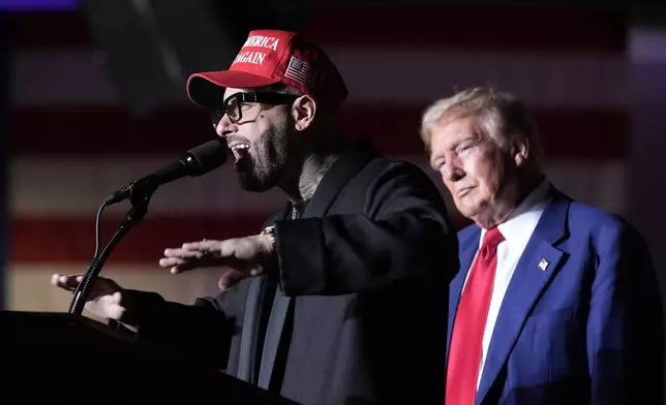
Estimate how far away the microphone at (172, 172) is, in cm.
351.9
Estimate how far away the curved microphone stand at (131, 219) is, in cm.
349.6
